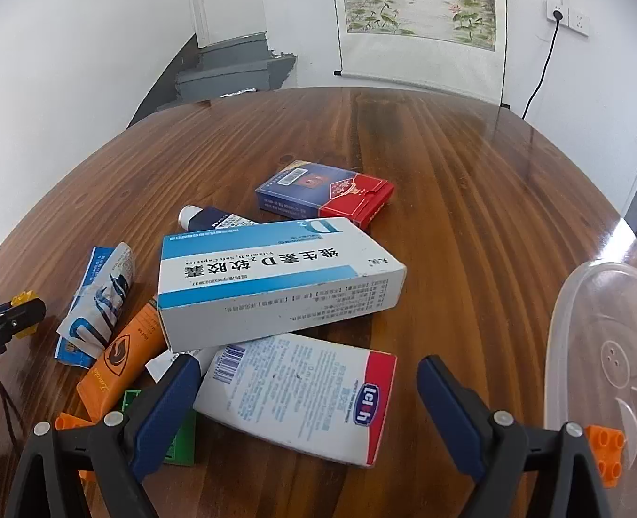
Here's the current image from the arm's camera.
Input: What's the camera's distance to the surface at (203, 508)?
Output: ~8.2 cm
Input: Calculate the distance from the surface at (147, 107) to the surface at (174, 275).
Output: ~202.5 cm
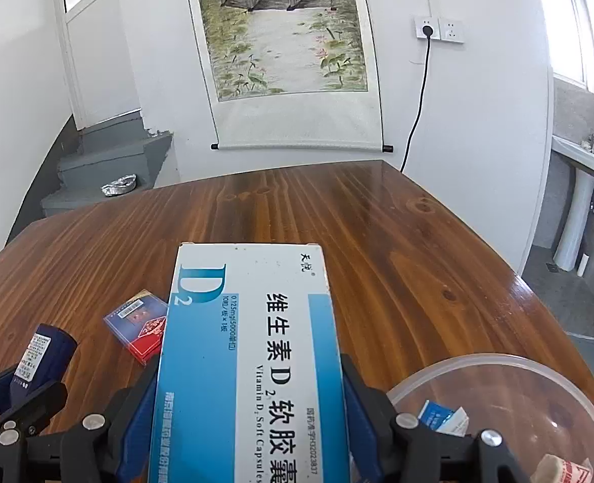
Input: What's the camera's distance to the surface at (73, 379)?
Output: ~21.5 cm
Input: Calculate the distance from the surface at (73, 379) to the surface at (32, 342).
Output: ~12.8 cm
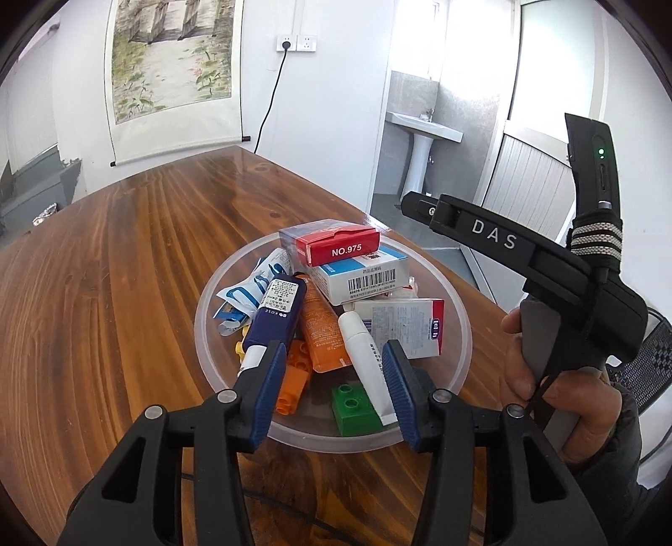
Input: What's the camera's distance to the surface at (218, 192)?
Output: ~41.2 cm
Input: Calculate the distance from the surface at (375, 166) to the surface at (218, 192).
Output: ~101.2 cm
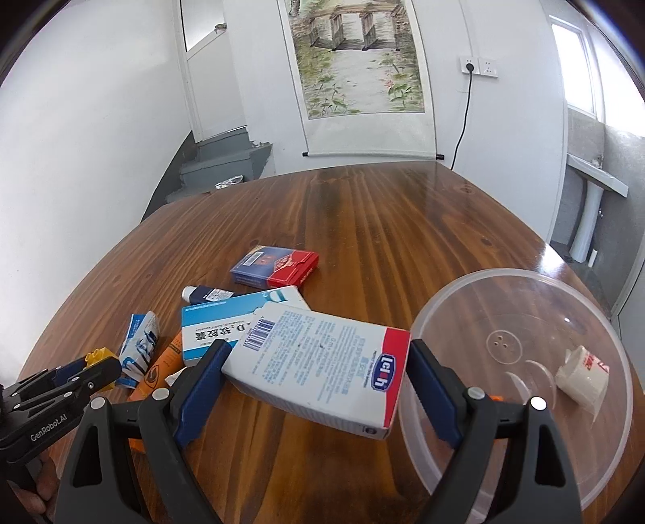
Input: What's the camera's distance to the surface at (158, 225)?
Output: ~58.2 cm
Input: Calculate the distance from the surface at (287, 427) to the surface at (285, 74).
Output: ~154.3 cm
